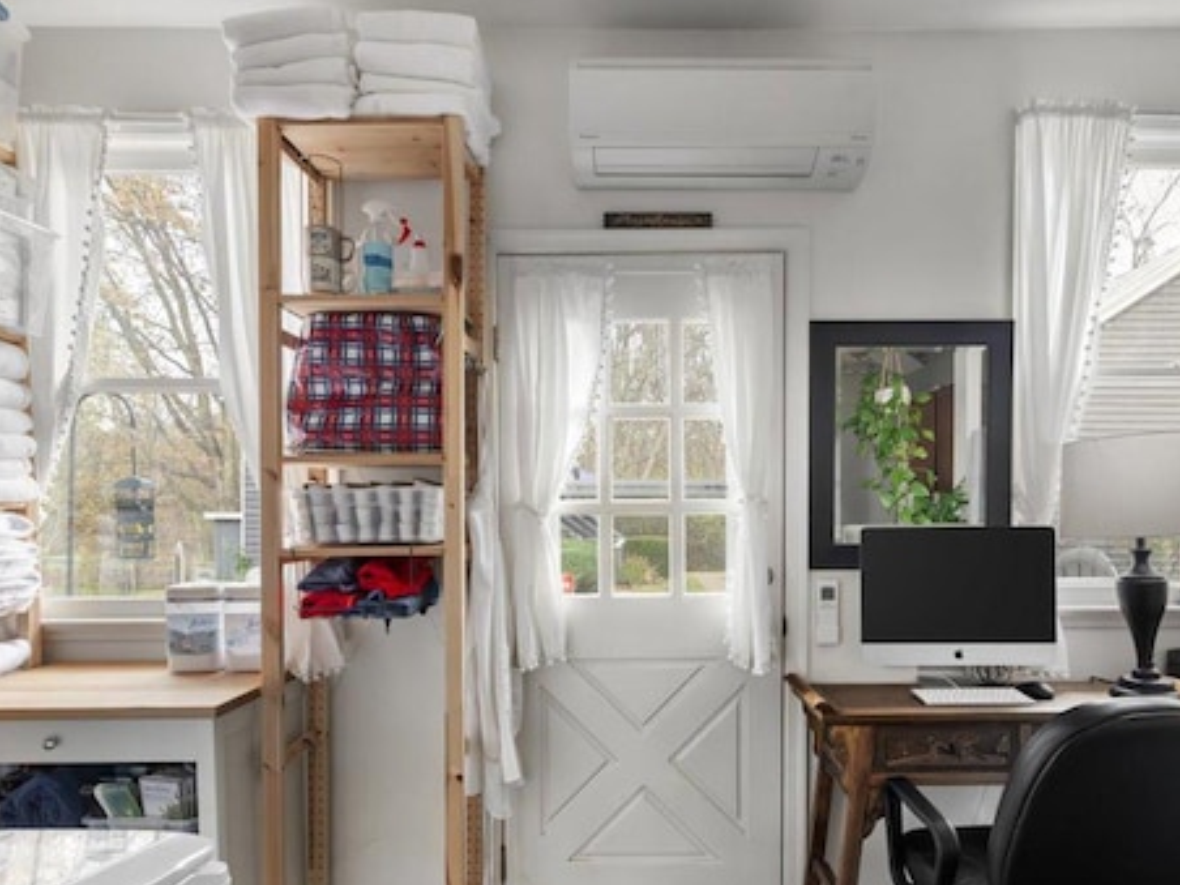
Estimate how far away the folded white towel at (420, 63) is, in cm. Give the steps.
Edges: (353, 53), (486, 69)
Physical size ≈ 33.7 cm
Size in pixels = √((486 - 353)² + (69 - 53)²) = 134 px
Focal length ≈ 850 px
Distance from the camera = focal length · physical size / size in pixels = 850 · 33.7 / 134 = 213.8 cm
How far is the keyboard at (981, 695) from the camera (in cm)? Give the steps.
Edges: (913, 695), (1030, 696)
Physical size ≈ 31.7 cm
Size in pixels = √((1030 - 913)² + (696 - 695)²) = 117 px
Distance from the camera = focal length · physical size / size in pixels = 850 · 31.7 / 117 = 230.3 cm
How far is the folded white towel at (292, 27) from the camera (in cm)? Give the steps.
Edges: (223, 33), (345, 15)
Physical size ≈ 30.6 cm
Size in pixels = √((345 - 223)² + (33 - 15)²) = 123 px
Distance from the camera = focal length · physical size / size in pixels = 850 · 30.6 / 123 = 211.5 cm
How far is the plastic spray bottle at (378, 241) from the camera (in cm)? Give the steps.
Edges: (376, 201), (376, 294)
Physical size ≈ 24.6 cm
Size in pixels = 294 - 201 = 93 px
Distance from the camera = focal length · physical size / size in pixels = 850 · 24.6 / 93 = 224.8 cm
